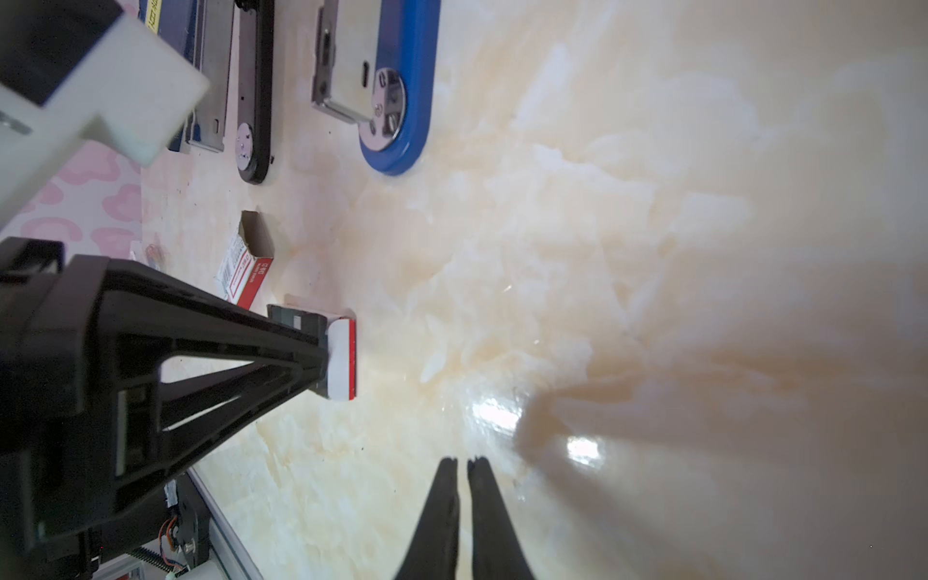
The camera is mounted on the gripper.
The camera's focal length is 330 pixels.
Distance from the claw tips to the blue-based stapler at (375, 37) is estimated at fourteen centimetres.
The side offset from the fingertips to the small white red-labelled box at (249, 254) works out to fourteen centimetres to the left.
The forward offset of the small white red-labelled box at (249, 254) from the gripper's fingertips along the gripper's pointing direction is fourteen centimetres.
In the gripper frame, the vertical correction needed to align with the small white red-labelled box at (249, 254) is one centimetre up.
